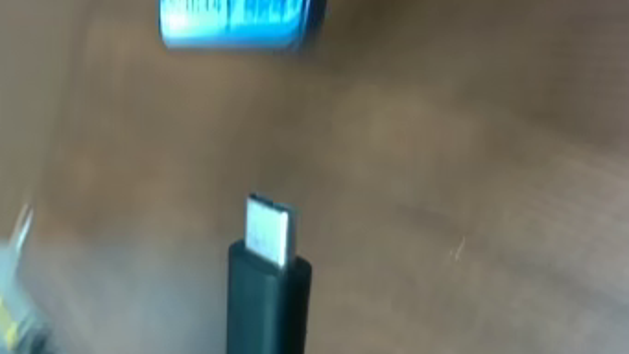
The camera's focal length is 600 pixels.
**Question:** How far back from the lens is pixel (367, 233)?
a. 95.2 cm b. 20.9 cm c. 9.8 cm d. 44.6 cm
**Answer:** d

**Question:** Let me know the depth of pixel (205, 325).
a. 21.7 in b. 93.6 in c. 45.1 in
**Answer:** a

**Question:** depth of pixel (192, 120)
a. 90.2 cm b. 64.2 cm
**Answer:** b

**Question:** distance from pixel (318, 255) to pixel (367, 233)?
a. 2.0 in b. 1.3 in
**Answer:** a

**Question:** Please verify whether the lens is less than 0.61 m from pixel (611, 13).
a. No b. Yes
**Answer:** b

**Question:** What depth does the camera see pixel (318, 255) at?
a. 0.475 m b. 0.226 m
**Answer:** a

